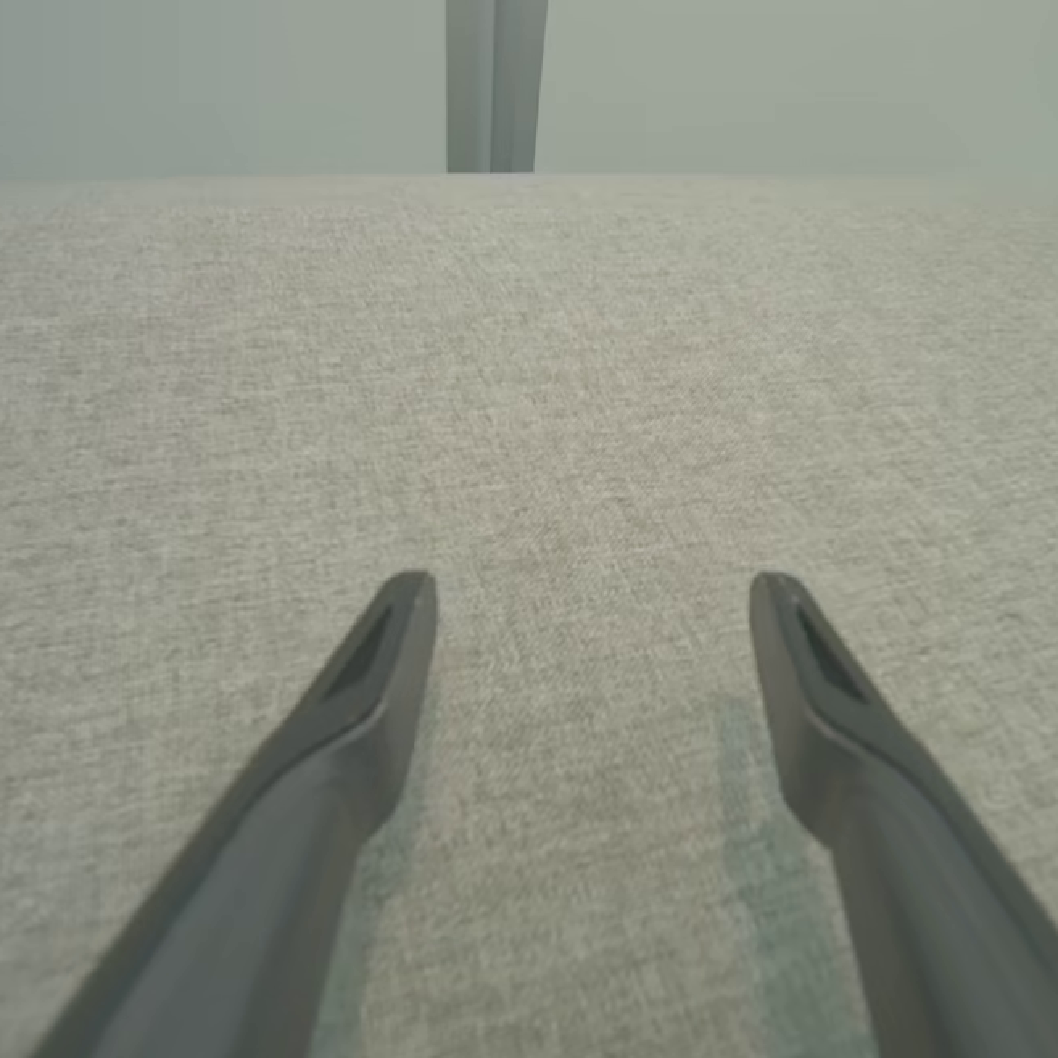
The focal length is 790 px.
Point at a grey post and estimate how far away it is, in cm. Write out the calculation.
Position in the image: (495, 82)
Edges: (448, 86), (540, 86)
Size in the image = 540 - 448 = 92 px
Real size ≈ 6.3 cm
Distance from the camera = focal length × real size / size in the image = 790 × 6.3 / 92 = 54.1 cm
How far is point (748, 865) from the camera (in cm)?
9.8
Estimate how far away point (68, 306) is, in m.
0.17
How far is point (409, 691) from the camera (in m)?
0.09
